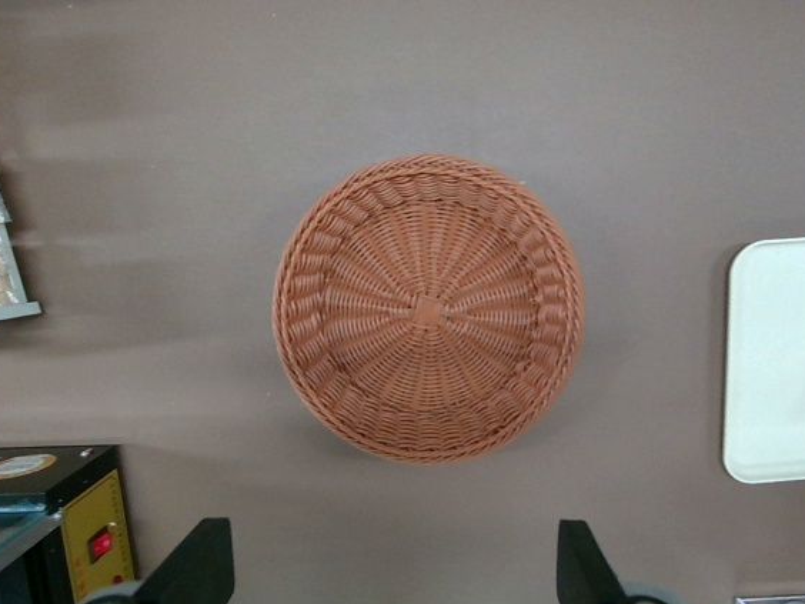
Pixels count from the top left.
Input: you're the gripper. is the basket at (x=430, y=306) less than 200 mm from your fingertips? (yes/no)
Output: No
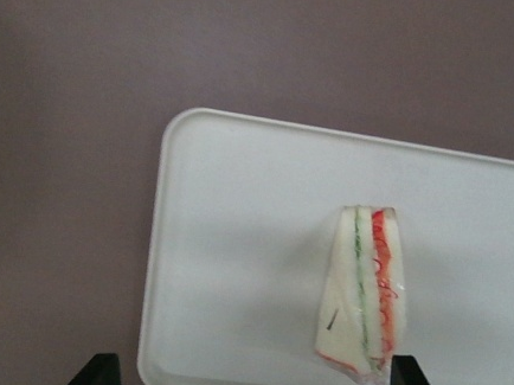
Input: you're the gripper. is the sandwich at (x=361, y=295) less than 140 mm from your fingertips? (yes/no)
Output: No
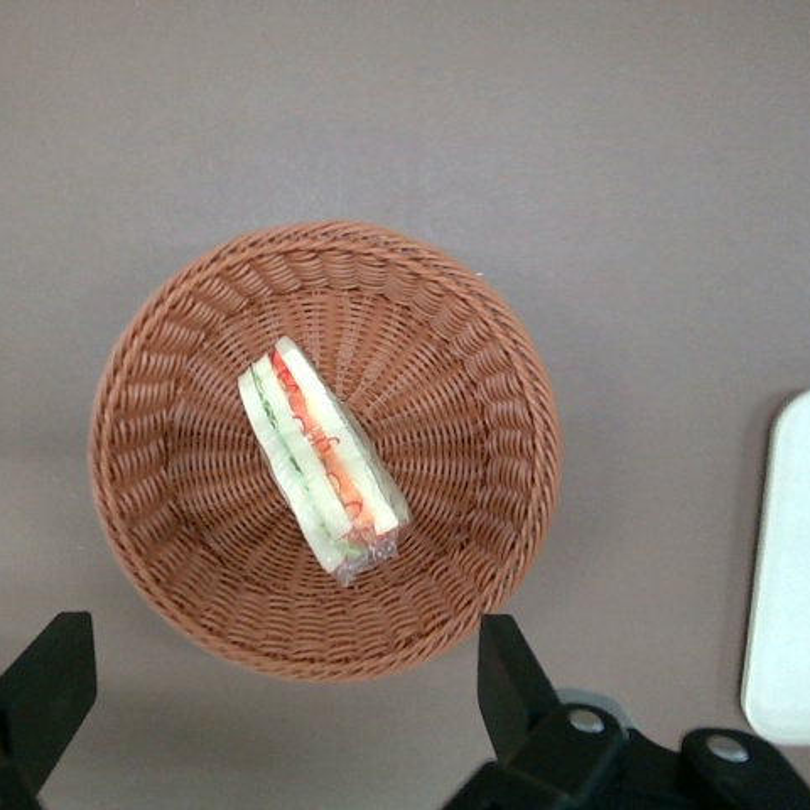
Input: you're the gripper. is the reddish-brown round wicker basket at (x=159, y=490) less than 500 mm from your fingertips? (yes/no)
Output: Yes
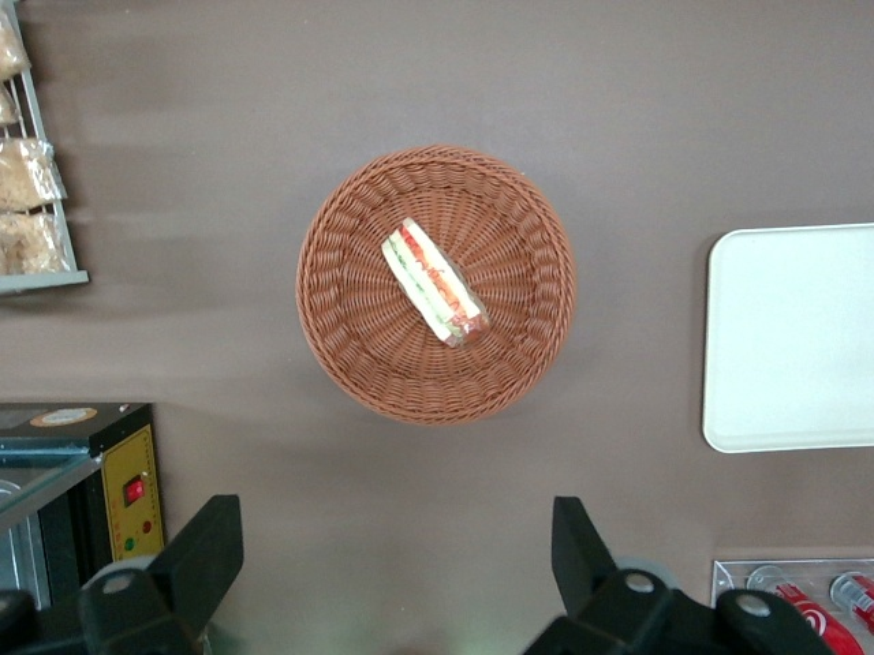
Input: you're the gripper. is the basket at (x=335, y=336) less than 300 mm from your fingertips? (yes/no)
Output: No
